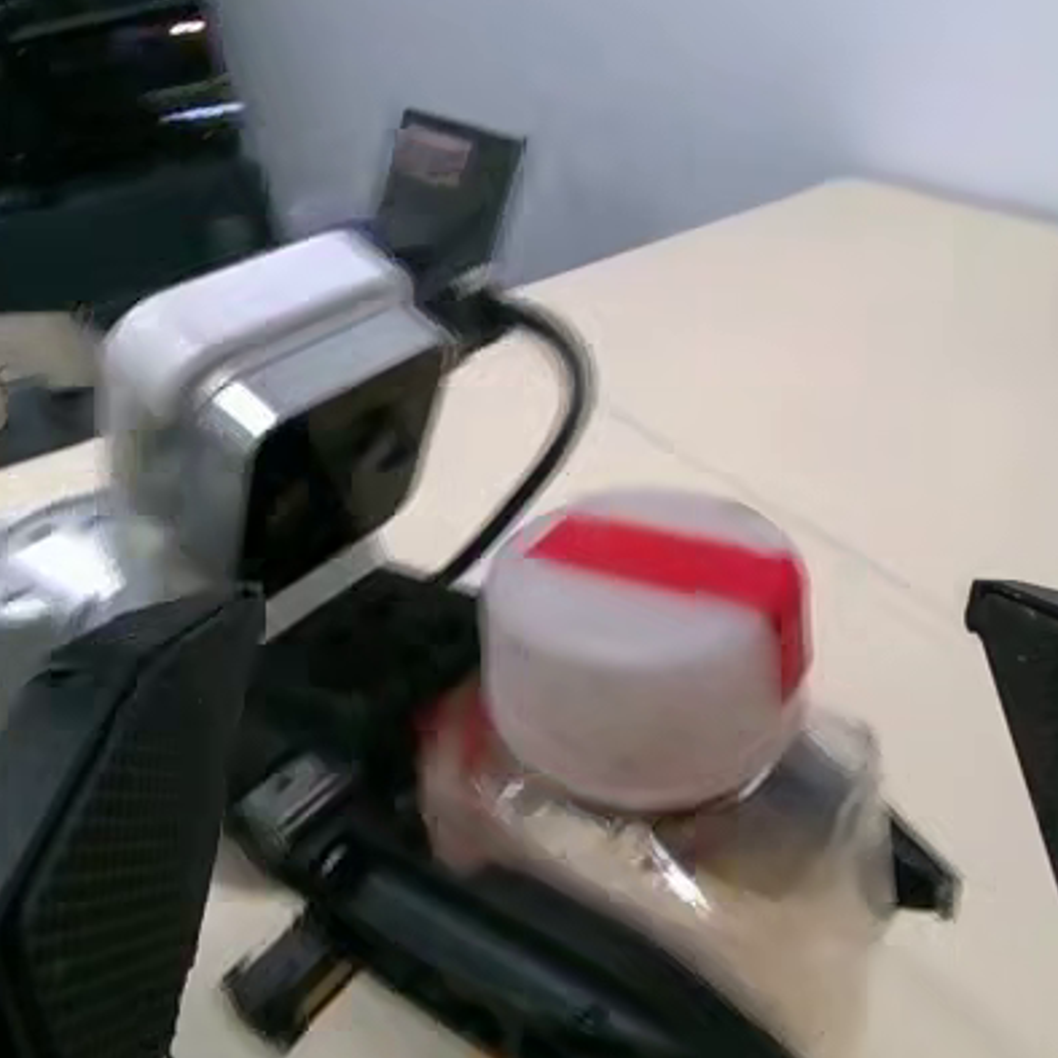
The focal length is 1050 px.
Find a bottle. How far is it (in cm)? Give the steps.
Pixel: (640, 755)
Edges: (617, 912), (807, 575)
Apparent span = sqrt((807 - 617)^2 + (912 - 575)^2) = 387 px
Physical span ≈ 4.6 cm
Distance from the camera = focal length * physical span / apparent span = 1050 * 4.6 / 387 = 12.5 cm
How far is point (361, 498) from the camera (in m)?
0.166
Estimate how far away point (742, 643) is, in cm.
11.3
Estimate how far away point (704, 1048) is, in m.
0.117
